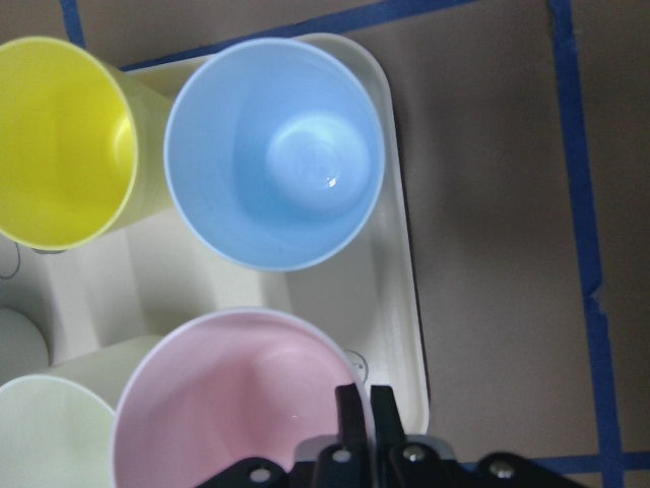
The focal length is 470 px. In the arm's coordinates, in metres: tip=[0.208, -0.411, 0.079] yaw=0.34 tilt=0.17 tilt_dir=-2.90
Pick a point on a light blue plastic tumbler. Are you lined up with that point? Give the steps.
Light blue plastic tumbler: at (275, 154)
Where the gripper would land: (380, 340)
Error right in the image ≈ -0.050 m
Error up in the image ≈ 0.096 m
Image right, in the arm's axes = (cos(yaw), sin(yaw)) = (cos(0.34), sin(0.34)) = (0.943, 0.333)
Image up, in the arm's axes = (-sin(yaw), cos(yaw)) = (-0.333, 0.943)
Move = error right × image right + error up × image up = -0.050 × (0.943, 0.333) + 0.096 × (-0.333, 0.943) = (-0.079, 0.074) m
New position = tip + move = (0.208, -0.411) + (-0.079, 0.074) = (0.129, -0.337) m
Length of the move = √((-0.079)² + 0.074²) = 0.108 m
Lined up (within 0.02 m)? 0.108 ≥ 0.02, so no
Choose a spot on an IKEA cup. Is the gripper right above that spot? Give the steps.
IKEA cup: at (235, 417)
Where the gripper would land: (380, 340)
Error right in the image ≈ -0.060 m
Error up in the image ≈ -0.021 m
Image right, in the arm's axes = (cos(yaw), sin(yaw)) = (cos(0.34), sin(0.34)) = (0.943, 0.333)
Image up, in the arm's axes = (-sin(yaw), cos(yaw)) = (-0.333, 0.943)
Move = error right × image right + error up × image up = -0.060 × (0.943, 0.333) + (-0.021) × (-0.333, 0.943) = (-0.050, -0.040) m
New position = tip + move = (0.208, -0.411) + (-0.050, -0.040) = (0.158, -0.451) m
Length of the move = √((-0.050)² + (-0.040)²) = 0.064 m
Lined up (within 0.02 m)? 0.064 ≥ 0.02, so no
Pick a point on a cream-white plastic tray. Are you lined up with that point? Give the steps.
Cream-white plastic tray: at (405, 304)
Where the gripper would land: (380, 340)
Error right in the image ≈ 0.013 m
Error up in the image ≈ 0.020 m
Image right, in the arm's axes = (cos(yaw), sin(yaw)) = (cos(0.34), sin(0.34)) = (0.943, 0.333)
Image up, in the arm's axes = (-sin(yaw), cos(yaw)) = (-0.333, 0.943)
Move = error right × image right + error up × image up = 0.013 × (0.943, 0.333) + 0.020 × (-0.333, 0.943) = (0.006, 0.023) m
New position = tip + move = (0.208, -0.411) + (0.006, 0.023) = (0.214, -0.388) m
Length of the move = √(0.006² + 0.023²) = 0.024 m
Lined up (within 0.02 m)? 0.024 ≥ 0.02, so no
